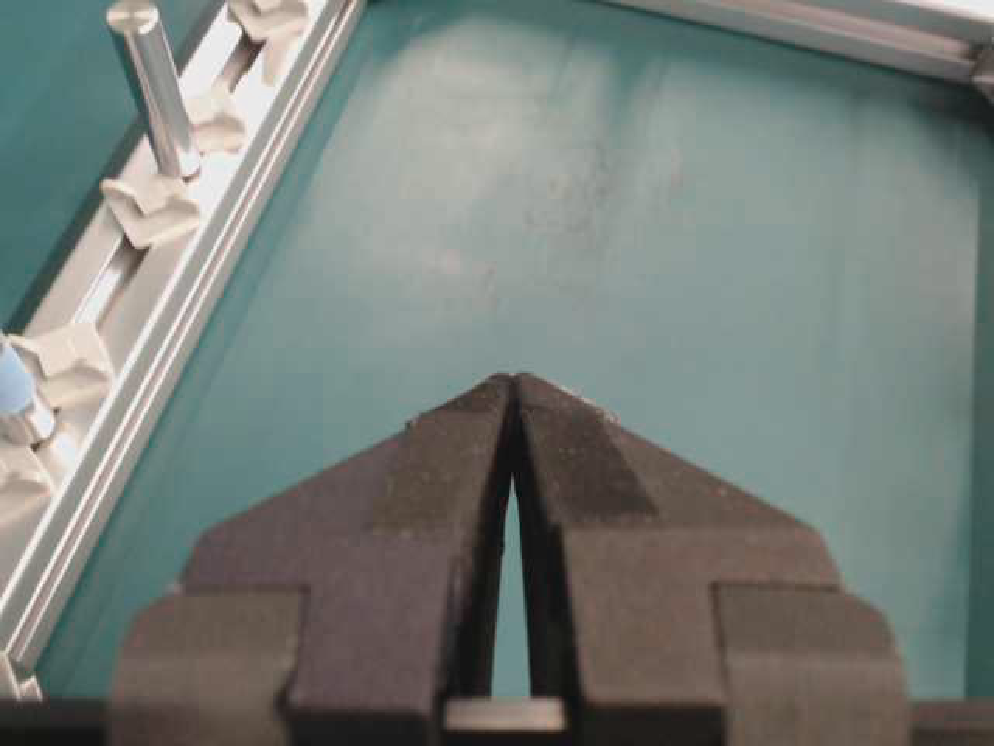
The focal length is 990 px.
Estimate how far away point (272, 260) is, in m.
0.291
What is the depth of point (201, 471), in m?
0.257
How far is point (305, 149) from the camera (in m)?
0.313
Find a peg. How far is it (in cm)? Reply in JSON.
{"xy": [157, 95], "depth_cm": 24.2}
